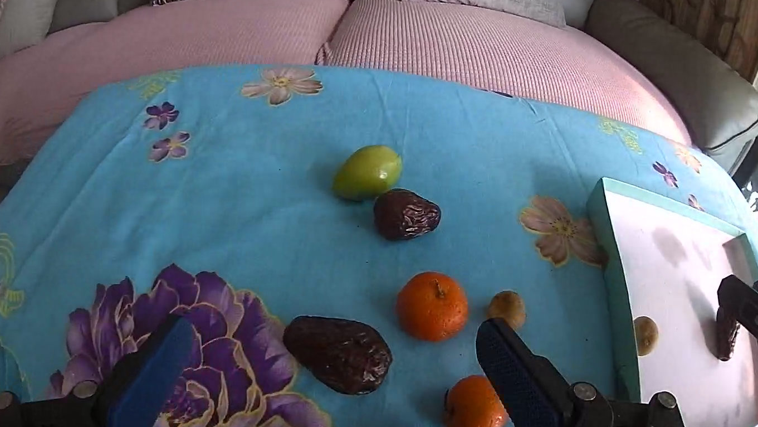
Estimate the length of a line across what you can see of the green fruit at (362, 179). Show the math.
Physical size ≈ 4.9 cm
Opposite edges: (344, 198), (392, 150)
Size in the image = √((392 - 344)² + (198 - 150)²) = 68 px
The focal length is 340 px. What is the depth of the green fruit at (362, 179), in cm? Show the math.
Depth = focal length · physical size / size in the image = 340 · 4.9 / 68 = 24.5 cm
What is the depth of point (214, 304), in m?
0.191
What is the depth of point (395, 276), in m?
0.207
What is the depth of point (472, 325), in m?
0.184
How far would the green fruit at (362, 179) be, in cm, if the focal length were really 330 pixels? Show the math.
Depth = focal length · physical size / size in the image = 330 · 4.9 / 68 = 23.8 cm
